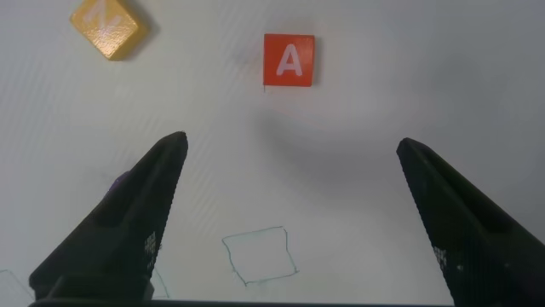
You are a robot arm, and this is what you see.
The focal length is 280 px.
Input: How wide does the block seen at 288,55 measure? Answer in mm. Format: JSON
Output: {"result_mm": 30}
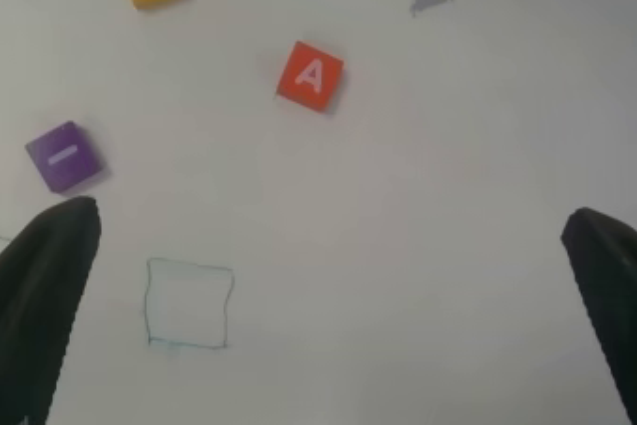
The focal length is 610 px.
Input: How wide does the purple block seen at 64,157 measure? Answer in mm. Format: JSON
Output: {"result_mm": 31}
